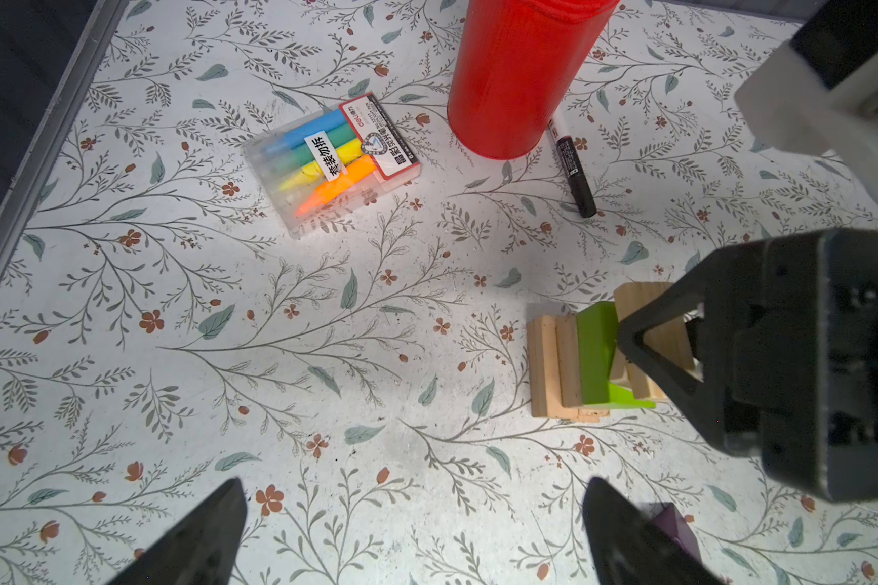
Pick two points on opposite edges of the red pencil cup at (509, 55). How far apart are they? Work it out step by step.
True size ≈ 9.9 cm
Edges: (464, 29), (567, 88)
Size in pixels = sqrt((567 - 464)^2 + (88 - 29)^2) = 119 px
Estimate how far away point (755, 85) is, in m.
0.128
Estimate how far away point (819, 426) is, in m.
0.096
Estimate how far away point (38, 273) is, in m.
0.282
